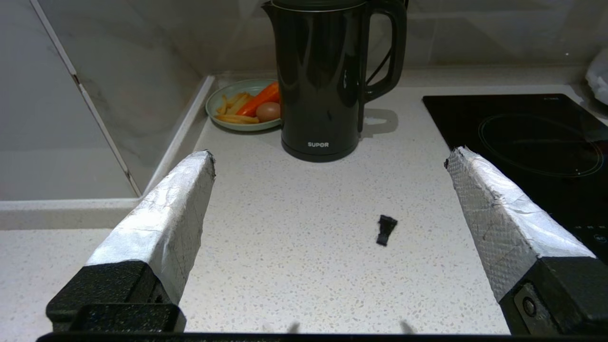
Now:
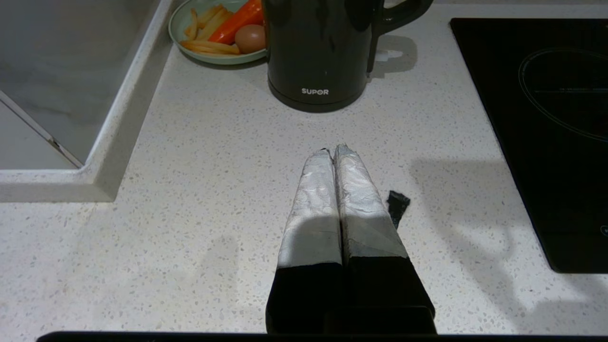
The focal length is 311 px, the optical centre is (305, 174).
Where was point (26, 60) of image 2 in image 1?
[123, 116]
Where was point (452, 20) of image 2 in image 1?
[424, 97]
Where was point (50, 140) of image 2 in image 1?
[126, 172]
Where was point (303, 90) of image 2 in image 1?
[309, 143]
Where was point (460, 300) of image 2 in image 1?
[443, 294]
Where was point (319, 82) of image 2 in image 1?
[321, 137]
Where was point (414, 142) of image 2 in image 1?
[399, 180]
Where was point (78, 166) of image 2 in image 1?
[138, 195]
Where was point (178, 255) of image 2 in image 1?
[209, 264]
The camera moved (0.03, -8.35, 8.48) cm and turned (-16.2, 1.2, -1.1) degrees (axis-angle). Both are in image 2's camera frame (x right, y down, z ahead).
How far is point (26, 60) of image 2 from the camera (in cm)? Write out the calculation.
Same point in image 1: (123, 116)
Lens distortion: small
With the camera's turn undone = (123, 116) rotated by (16.2, -1.2, 1.1) degrees = (97, 11)
Disparity in x = 97 − 26 = 71 px
Pixels from centre = 97 − 305 = -208 px
Depth = (focal length × move right − pixels from centre × move ahead) / disparity = (311 × 0.03 − (-208) × 8.48) / 71 = (9.33 − (-1763.84)) / 71 = 1773.17 / 71 = 25.0 cm
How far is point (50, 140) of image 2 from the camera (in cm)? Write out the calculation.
Same point in image 1: (126, 172)
Lens distortion: small
With the camera's turn undone = (126, 172) rotated by (16.2, -1.2, 1.1) degrees = (110, 77)
Disparity in y = 77 − 140 = -63 px
Pixels from centre = 77 − 174 = -97 px
Depth = (focal length × move down − pixels from centre × move ahead) / disparity = (311 × (-8.35) − (-97) × 8.48) / (-63) = (-2596.85 − (-822.56)) / (-63) = -1774.29 / (-63) = 28.2 cm
